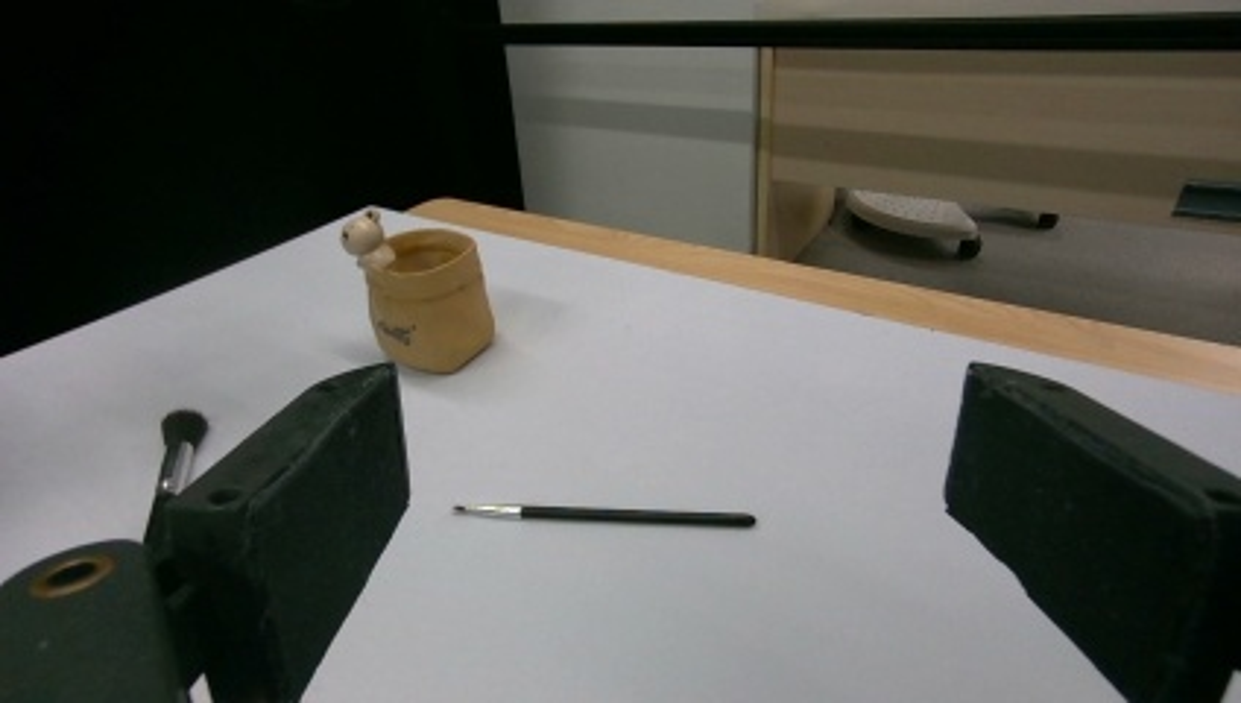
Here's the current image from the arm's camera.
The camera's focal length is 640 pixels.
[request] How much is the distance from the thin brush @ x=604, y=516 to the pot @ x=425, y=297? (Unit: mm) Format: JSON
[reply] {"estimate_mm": 184}
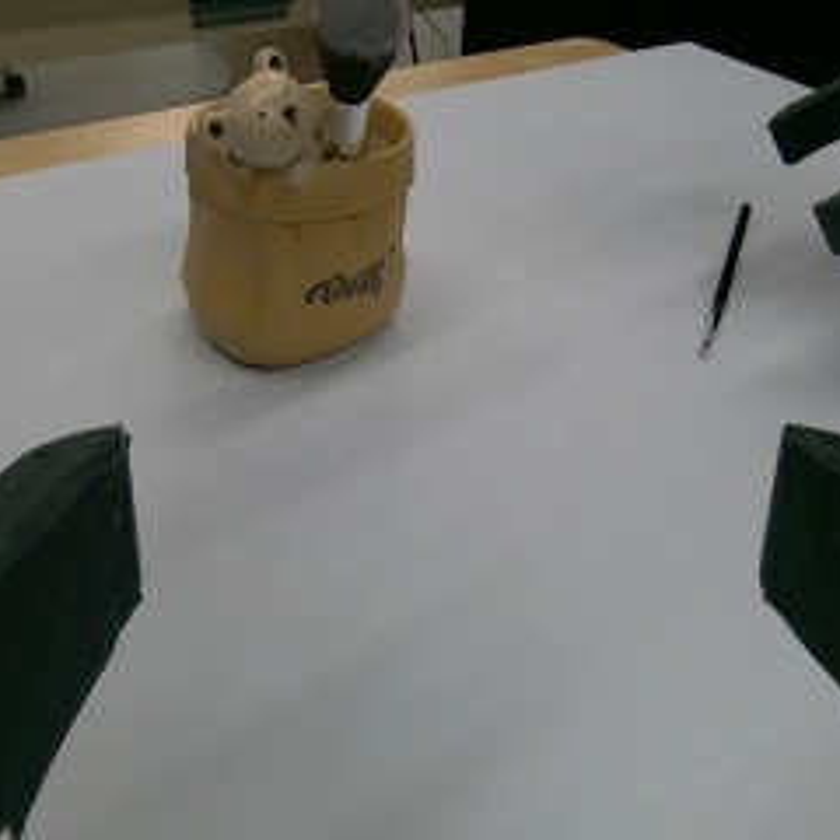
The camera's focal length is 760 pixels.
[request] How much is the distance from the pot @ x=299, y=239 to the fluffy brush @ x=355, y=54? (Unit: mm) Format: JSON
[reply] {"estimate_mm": 73}
